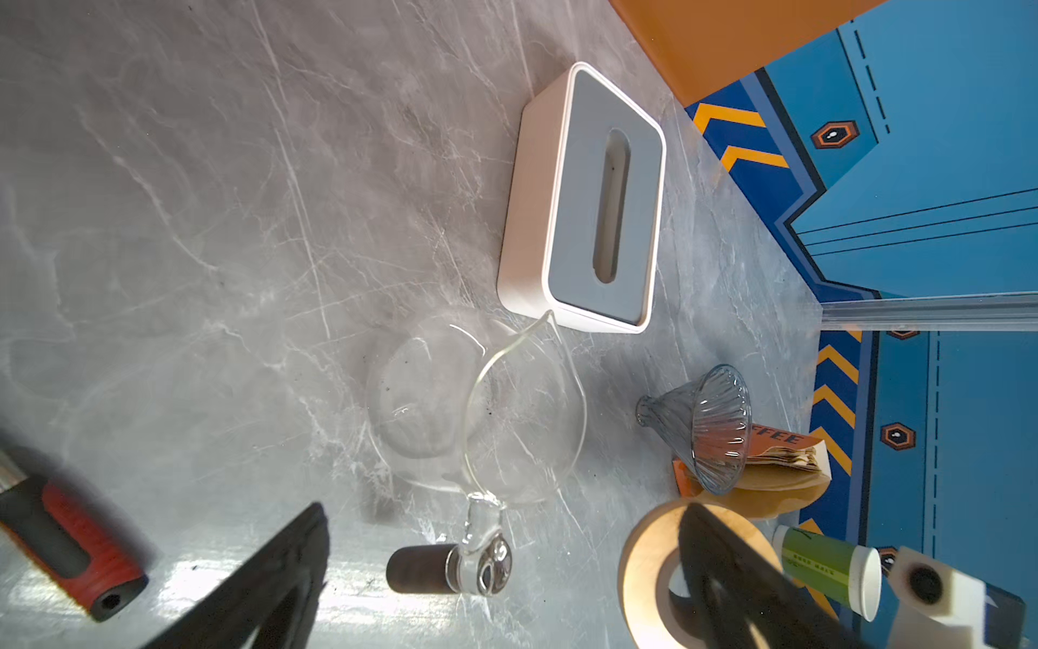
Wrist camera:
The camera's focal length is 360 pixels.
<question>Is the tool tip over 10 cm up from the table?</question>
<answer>yes</answer>
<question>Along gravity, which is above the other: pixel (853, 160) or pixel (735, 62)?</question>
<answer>It's pixel (853, 160).</answer>
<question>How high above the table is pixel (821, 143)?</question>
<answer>Its height is 9.4 cm.</answer>
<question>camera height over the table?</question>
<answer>It's 25.0 cm up.</answer>
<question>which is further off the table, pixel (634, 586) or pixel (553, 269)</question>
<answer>It's pixel (634, 586).</answer>
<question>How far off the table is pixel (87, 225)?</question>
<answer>Its height is 0.0 cm.</answer>
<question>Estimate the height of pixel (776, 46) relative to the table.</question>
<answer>Its height is 9.5 cm.</answer>
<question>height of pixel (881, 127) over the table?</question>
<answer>Its height is 14.9 cm.</answer>
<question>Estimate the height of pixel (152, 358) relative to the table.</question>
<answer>Its height is 0.0 cm.</answer>
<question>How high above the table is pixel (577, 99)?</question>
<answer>It's 6.0 cm up.</answer>
